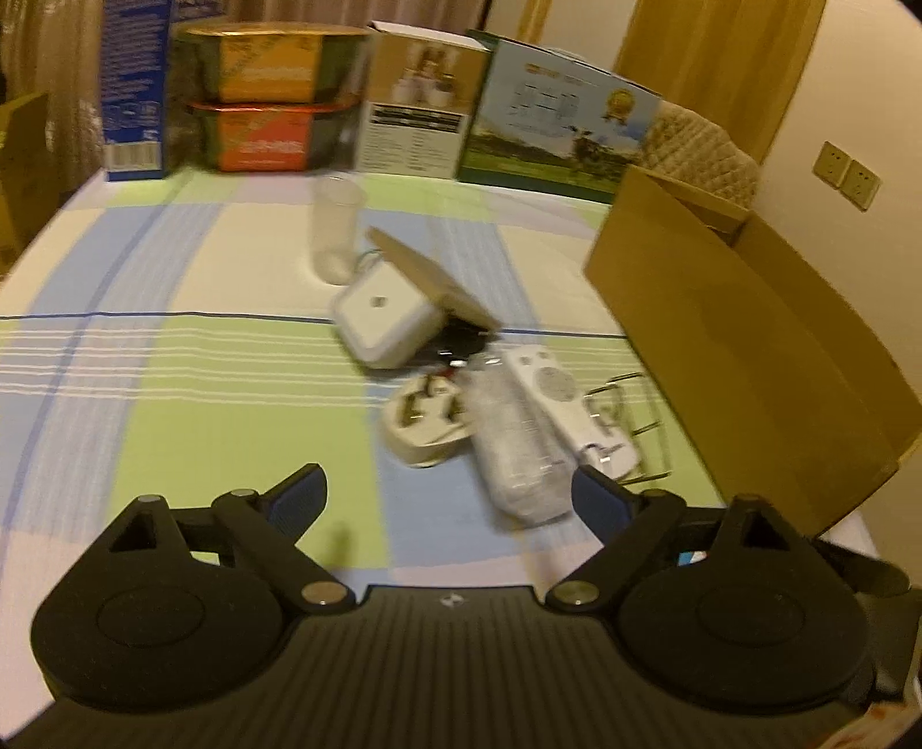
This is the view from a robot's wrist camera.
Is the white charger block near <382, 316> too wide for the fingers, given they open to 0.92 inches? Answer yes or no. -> Yes.
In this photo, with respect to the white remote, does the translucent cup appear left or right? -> Left.
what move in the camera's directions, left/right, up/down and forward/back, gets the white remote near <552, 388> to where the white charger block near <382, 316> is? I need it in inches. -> Left 4.4 inches, up 1.8 inches, back 0.7 inches.
